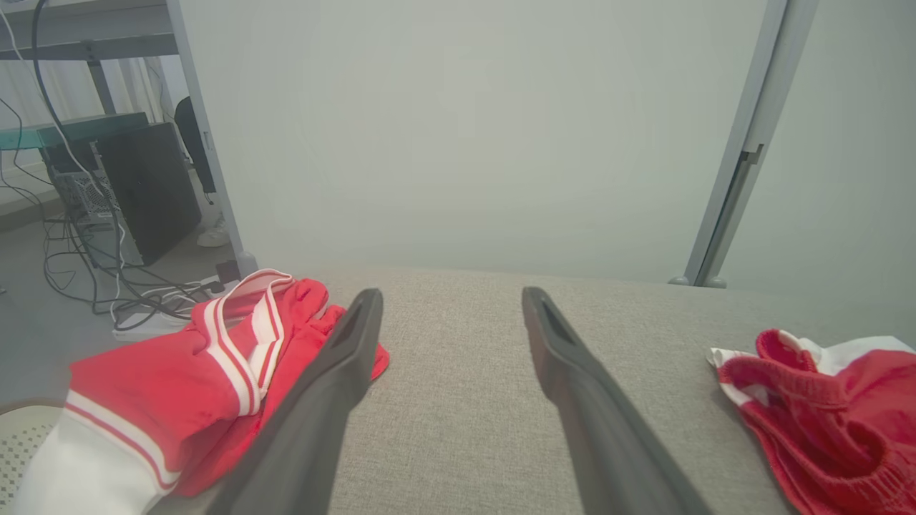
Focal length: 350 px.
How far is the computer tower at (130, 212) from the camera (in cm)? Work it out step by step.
Real span ~ 47.1 cm
Opposite edges: (106, 134), (146, 264)
Span in pixels = sqrt((146 - 106)**2 + (264 - 134)**2) = 136 px
Depth = focal length * real span / span in pixels = 350 * 47.1 / 136 = 121.2 cm
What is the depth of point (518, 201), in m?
0.683
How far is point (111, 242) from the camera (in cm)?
121.4
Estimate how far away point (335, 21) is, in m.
0.577
